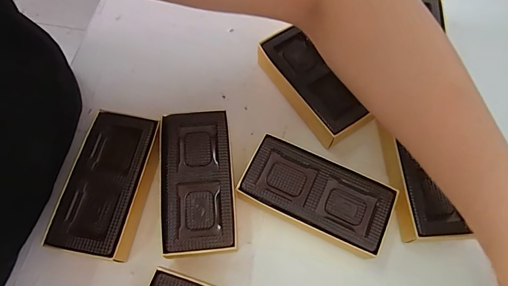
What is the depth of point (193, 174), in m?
0.260
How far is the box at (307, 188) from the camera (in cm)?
27.0
